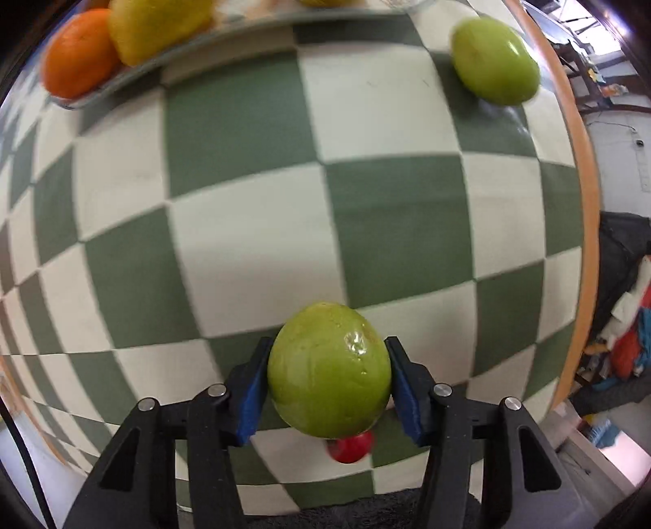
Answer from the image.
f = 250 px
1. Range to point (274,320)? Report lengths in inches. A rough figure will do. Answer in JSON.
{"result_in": 5}
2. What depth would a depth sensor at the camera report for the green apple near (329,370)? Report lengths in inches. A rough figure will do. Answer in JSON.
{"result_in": 3}
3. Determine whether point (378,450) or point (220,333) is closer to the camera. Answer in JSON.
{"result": "point (220,333)"}
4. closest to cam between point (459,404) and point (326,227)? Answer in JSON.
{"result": "point (459,404)"}
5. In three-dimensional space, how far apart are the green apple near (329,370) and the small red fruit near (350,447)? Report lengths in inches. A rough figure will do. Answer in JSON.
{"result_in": 3}
